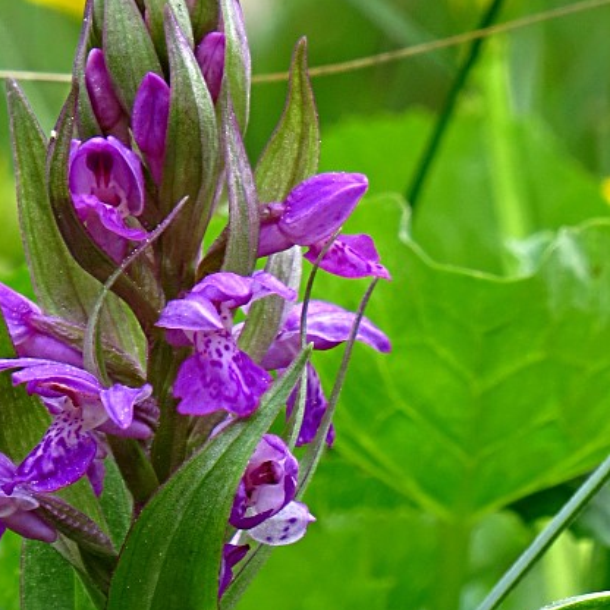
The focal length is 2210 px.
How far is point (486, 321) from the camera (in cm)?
28.8
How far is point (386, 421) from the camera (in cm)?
29.7
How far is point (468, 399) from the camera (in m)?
0.292
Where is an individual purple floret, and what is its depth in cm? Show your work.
Location: (74, 420)
Endpoints: (16, 359), (106, 455)
Apparent size = √((106 - 16)² + (455 - 359)²) = 132 px
Real size ≈ 1.2 cm
Distance = focal length · real size / apparent size = 2210 · 1.2 / 132 = 20.1 cm
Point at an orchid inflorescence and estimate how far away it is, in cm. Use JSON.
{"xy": [153, 263], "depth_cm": 21.3}
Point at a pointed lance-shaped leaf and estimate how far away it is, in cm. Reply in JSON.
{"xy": [175, 587], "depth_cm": 19.9}
